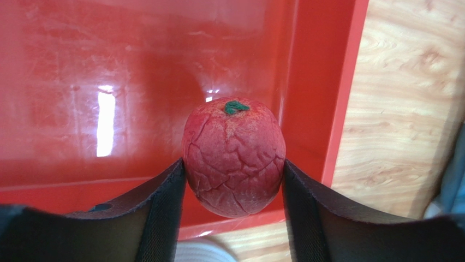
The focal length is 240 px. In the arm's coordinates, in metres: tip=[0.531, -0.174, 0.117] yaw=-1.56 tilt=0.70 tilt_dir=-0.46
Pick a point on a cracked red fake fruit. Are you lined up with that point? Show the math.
Cracked red fake fruit: at (233, 159)
Spot straight below the gripper: (234, 162)
Gap right in the image ≈ -0.010 m
Gap up in the image ≈ 0.013 m
Image right, in the arm's axes = (cos(yaw), sin(yaw)) = (cos(-1.56), sin(-1.56)) = (0.011, -1.000)
Image up, in the arm's axes = (-sin(yaw), cos(yaw)) = (1.000, 0.011)
Move = gap right · image right + gap up · image up = -0.010 · (0.011, -1.000) + 0.013 · (1.000, 0.011) = (0.013, 0.010) m
Goal = tip + move = (0.531, -0.174) + (0.013, 0.010) = (0.544, -0.164) m
Distance to move = √(0.013² + 0.010²) = 0.016 m
Lined up (within 0.02 m)? 0.016 < 0.02, so yes
